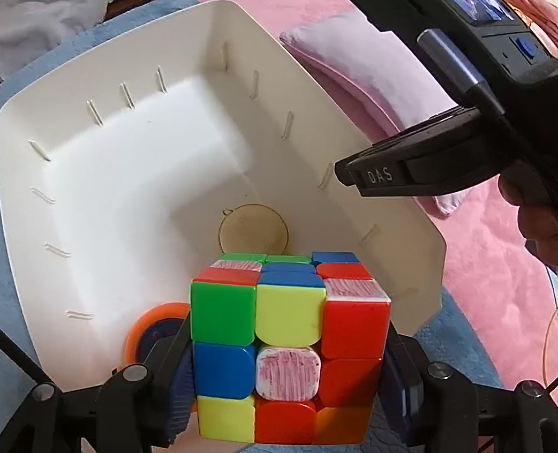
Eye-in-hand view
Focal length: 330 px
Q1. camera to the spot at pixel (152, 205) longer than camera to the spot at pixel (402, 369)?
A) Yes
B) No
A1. A)

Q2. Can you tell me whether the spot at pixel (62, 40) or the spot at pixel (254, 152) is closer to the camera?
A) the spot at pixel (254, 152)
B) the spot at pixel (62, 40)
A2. A)

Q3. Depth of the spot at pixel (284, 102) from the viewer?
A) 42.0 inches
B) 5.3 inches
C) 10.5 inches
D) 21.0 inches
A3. C)

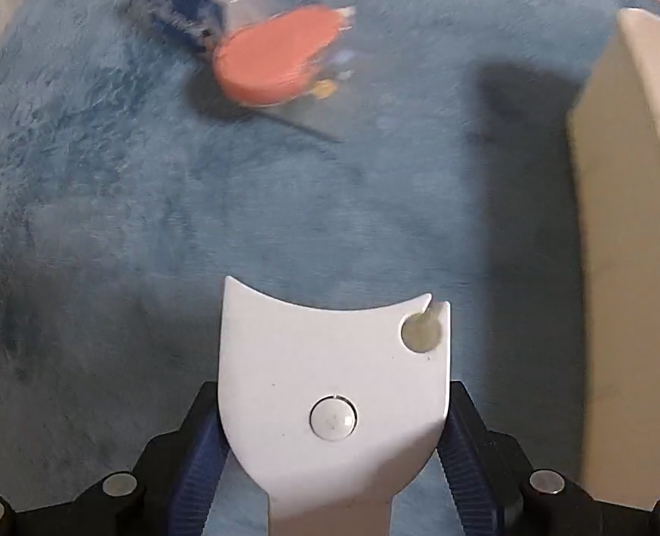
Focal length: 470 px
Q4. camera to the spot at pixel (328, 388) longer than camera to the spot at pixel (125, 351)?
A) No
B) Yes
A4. A)

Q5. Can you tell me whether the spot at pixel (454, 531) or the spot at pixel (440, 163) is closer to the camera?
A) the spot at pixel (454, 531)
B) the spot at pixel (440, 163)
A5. A)

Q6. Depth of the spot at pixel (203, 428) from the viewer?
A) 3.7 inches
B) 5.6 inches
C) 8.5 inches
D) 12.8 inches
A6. A)

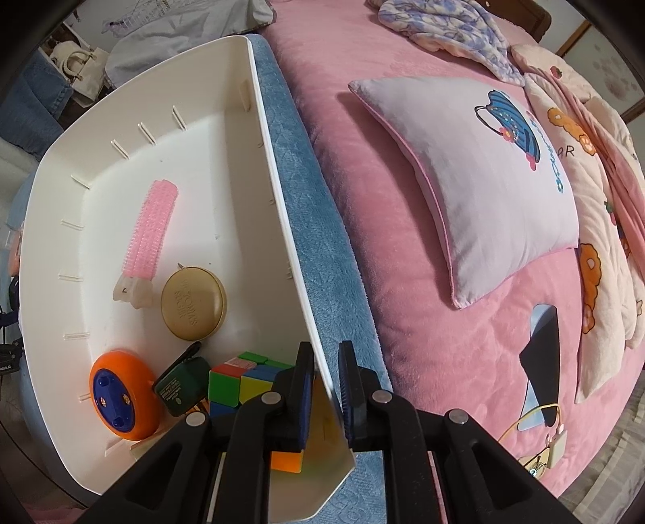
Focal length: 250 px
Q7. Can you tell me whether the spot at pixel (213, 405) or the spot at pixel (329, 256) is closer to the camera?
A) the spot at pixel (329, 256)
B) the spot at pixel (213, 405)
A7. B)

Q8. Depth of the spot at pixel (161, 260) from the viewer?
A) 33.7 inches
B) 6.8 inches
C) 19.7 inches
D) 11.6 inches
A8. B)

